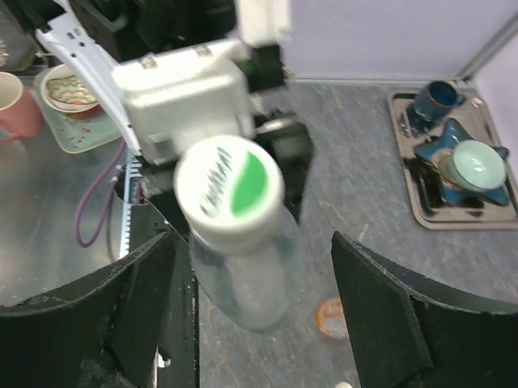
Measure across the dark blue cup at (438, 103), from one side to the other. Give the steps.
Physical size: about 7.8 cm
Endpoints: (423, 87), (448, 113)
Size in pixels = sqrt((448 - 423)^2 + (113 - 87)^2) = 36 px
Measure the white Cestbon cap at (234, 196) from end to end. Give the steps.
Physical size: about 3.7 cm
Endpoints: (206, 139), (256, 242)
Size in pixels = sqrt((256 - 206)^2 + (242 - 139)^2) = 114 px
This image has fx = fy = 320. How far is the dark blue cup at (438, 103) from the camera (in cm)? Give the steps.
Depth = focal length * physical size / size in pixels = 320 * 7.8 / 36 = 69.3 cm
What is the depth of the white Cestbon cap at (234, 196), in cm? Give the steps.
Depth = focal length * physical size / size in pixels = 320 * 3.7 / 114 = 10.4 cm
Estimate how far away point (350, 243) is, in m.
0.123
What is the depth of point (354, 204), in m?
0.641
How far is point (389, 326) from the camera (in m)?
0.084
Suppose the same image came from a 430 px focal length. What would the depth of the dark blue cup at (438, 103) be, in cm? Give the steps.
Depth = focal length * physical size / size in pixels = 430 * 7.8 / 36 = 93.2 cm
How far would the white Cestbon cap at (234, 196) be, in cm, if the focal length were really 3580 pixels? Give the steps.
Depth = focal length * physical size / size in pixels = 3580 * 3.7 / 114 = 116.2 cm
